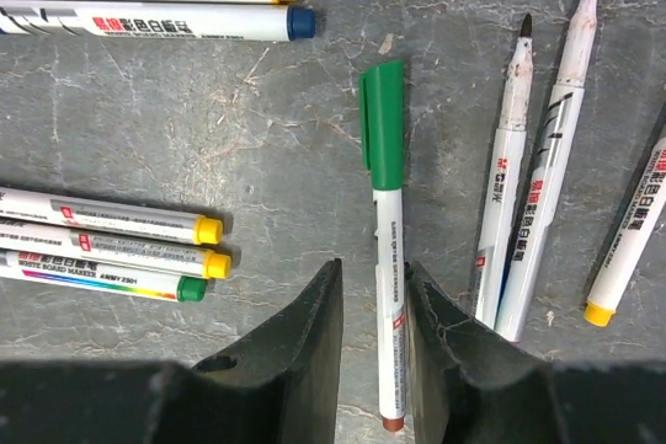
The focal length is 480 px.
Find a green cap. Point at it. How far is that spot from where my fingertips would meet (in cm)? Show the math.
Where the fingertips would meet: at (373, 277), depth: about 14.9 cm
Green cap: at (383, 80), depth: about 15.2 cm
Forward = object depth - fingertip depth = 15.2 - 14.9 = 0.3 cm
Right of the fingertips: about 0.3 cm
Down from the fingertips: about -6.2 cm
Total distance = sqrt(forward^2 + right^2 + down^2) = sqrt(0.3^2 + 0.3^2 + (-6.2)^2) = 6.2 cm
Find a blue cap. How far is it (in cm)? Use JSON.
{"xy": [300, 19], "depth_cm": 14.9}
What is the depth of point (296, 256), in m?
0.18
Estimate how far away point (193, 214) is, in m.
0.17
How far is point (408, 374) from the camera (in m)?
0.19
